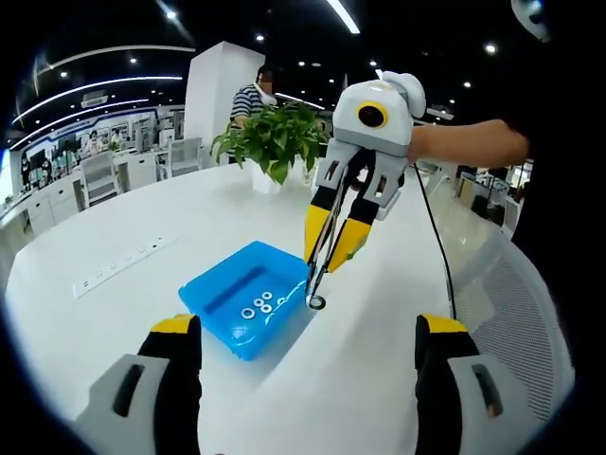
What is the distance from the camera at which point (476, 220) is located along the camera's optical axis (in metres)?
3.470

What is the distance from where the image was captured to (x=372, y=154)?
7.43 inches

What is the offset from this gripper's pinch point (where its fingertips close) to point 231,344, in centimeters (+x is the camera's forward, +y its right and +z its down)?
(4.9, -7.9, 5.6)

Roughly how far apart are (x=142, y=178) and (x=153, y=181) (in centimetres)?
16.9

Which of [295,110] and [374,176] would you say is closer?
[374,176]

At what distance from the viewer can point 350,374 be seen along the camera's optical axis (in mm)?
188

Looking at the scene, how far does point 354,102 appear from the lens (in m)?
0.143

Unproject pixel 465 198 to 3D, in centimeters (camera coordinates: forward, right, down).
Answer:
(407.8, 420.1, -79.6)

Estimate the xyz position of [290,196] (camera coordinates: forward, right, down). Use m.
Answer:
(0.711, -0.062, -0.114)

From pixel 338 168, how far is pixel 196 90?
3685 millimetres

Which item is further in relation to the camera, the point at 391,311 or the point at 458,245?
the point at 458,245

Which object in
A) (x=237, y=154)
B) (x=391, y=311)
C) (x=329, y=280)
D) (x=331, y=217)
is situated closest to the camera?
(x=331, y=217)

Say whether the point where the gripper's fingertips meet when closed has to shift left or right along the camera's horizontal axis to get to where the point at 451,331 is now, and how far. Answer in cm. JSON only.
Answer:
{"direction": "right", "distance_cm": 6.7}

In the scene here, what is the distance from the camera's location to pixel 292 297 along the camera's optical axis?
243 mm

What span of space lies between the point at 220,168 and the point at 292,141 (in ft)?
2.269

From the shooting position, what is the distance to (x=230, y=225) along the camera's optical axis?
482 millimetres

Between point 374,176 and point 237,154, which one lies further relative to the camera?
point 237,154

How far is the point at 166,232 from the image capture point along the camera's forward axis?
40.9 centimetres

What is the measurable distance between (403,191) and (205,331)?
3.670 ft

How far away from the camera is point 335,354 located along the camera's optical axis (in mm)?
215

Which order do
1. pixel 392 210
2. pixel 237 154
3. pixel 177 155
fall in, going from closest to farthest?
pixel 237 154
pixel 392 210
pixel 177 155

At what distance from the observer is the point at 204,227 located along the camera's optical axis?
452mm

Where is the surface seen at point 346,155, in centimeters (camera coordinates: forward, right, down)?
(19.0, 3.9, -7.3)

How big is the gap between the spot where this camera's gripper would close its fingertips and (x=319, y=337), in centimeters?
14.9

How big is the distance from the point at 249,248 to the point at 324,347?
19.2 centimetres

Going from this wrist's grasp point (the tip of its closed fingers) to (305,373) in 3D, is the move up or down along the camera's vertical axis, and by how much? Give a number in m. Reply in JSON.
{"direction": "down", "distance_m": 0.108}

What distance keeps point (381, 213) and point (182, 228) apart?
0.465 metres
